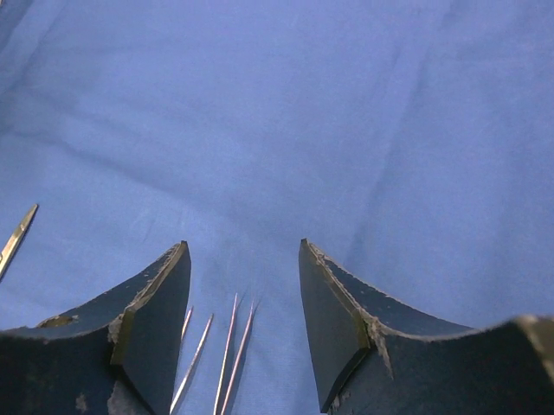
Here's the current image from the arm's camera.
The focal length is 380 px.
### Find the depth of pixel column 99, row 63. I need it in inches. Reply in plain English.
The camera is separated from pixel column 99, row 63 by 12.1 inches.

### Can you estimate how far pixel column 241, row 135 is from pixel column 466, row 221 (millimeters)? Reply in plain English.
The straight-line distance between pixel column 466, row 221 and pixel column 241, row 135 is 169 millimeters.

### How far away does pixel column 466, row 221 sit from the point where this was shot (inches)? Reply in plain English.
The camera sees pixel column 466, row 221 at a depth of 10.3 inches.

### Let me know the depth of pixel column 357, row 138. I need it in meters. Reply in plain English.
The estimated depth of pixel column 357, row 138 from the camera is 0.281 meters.

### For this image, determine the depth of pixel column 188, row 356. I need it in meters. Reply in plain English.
The range from the camera to pixel column 188, row 356 is 0.237 meters.

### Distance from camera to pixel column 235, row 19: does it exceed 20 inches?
No.

